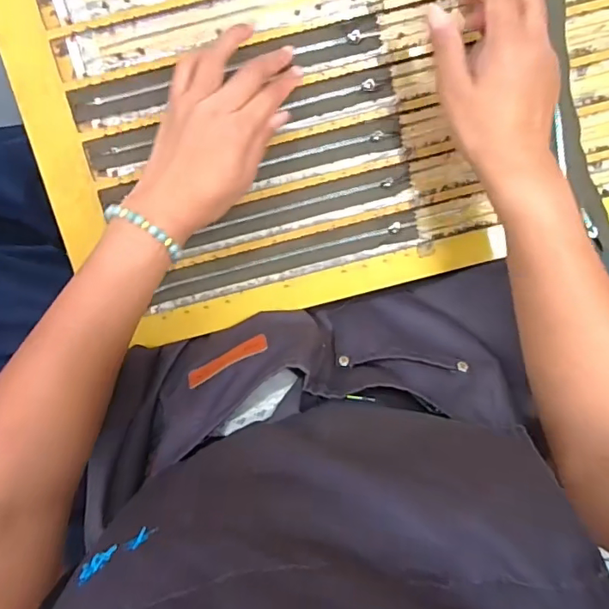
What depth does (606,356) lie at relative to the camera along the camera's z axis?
0.340 metres

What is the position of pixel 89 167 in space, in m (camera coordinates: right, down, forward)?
(-0.179, -0.115, 0.394)

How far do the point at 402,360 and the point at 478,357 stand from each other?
2.45 inches

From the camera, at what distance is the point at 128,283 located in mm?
334

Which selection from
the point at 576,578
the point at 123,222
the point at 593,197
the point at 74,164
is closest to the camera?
the point at 576,578

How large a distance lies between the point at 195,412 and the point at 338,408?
10.8 centimetres

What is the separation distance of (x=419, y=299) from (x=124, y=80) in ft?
1.040

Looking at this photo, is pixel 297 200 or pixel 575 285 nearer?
pixel 575 285

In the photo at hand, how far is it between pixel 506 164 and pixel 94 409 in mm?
323

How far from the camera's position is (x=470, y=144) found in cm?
34.6

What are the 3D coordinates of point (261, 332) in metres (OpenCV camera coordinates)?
(-0.037, 0.020, 0.416)

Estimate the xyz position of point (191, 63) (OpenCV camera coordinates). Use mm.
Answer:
(-82, -174, 335)

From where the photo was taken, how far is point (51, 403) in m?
0.306

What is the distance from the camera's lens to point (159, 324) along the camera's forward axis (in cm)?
43.7

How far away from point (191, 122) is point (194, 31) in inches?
3.93

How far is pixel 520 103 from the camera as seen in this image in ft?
1.085

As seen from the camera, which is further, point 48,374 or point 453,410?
point 453,410

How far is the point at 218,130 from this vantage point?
0.339 metres

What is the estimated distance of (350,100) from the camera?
0.405m

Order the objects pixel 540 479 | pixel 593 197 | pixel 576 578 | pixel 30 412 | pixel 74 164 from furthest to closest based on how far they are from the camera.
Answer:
pixel 593 197, pixel 74 164, pixel 30 412, pixel 540 479, pixel 576 578

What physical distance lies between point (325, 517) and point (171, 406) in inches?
8.02

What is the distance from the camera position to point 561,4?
39.4cm

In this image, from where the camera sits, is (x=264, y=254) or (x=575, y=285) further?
(x=264, y=254)
